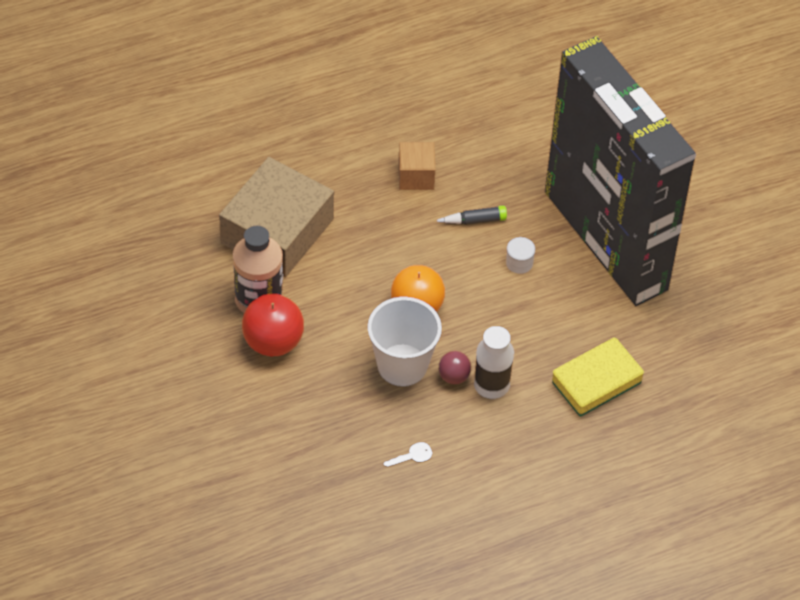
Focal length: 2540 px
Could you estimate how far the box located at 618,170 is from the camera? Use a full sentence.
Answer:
Looking through the camera, the box located at 618,170 is about 10 ft away.
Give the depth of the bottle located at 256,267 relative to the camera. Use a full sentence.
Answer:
The bottle located at 256,267 sits 10 ft from the camera.
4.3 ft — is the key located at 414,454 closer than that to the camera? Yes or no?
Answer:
no
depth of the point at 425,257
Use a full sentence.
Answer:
The image puts the point at 425,257 at a depth of 10 ft.
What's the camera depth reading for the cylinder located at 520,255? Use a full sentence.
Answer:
The camera sees the cylinder located at 520,255 at a depth of 10 ft.
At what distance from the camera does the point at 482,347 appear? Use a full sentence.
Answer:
The z-distance from the camera to the point at 482,347 is 10 ft.
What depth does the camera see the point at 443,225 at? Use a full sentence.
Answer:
In camera coordinates, the point at 443,225 has a depth of 10 ft.
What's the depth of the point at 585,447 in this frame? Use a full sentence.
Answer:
The distance between the lens and the point at 585,447 is 10 ft.
